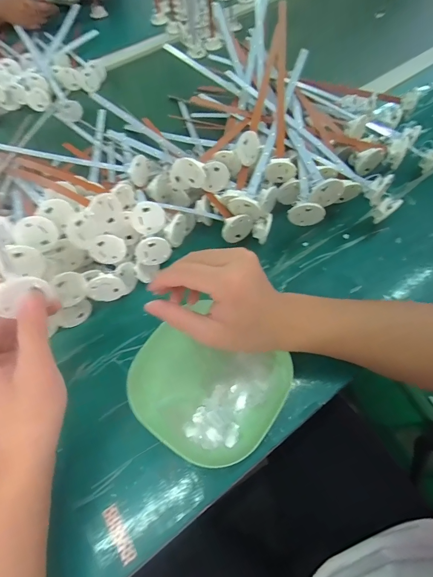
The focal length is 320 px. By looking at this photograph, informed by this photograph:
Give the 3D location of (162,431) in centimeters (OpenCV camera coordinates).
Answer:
(-4.9, 12.9, 29.1)

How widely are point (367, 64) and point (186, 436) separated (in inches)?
48.28

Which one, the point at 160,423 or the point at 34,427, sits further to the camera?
the point at 160,423

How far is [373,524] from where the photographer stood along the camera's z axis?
0.52 meters

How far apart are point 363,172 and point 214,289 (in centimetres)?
29.6

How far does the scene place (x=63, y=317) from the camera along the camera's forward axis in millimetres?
357

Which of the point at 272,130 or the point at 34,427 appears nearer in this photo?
the point at 34,427

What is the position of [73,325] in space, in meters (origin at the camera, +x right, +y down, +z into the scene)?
(-0.164, 0.042, 0.369)

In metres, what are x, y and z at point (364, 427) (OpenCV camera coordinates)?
(0.252, 0.237, 0.550)

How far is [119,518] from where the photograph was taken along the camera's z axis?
0.928ft

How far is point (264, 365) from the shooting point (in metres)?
0.33

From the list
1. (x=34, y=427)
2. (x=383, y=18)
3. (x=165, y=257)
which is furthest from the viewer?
(x=383, y=18)

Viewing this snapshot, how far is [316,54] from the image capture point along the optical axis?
117.2 centimetres

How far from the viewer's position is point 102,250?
349mm

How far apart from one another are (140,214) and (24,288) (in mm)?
167

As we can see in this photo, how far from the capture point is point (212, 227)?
42.5 centimetres

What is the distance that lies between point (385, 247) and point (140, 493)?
0.39 m

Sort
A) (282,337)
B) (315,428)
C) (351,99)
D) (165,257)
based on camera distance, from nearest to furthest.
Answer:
(282,337)
(165,257)
(351,99)
(315,428)

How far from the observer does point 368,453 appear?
0.54m

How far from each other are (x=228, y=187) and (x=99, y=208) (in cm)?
16.9

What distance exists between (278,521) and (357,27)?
4.353ft

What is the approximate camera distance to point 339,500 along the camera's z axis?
0.55 meters

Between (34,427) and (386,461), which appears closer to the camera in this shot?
(34,427)
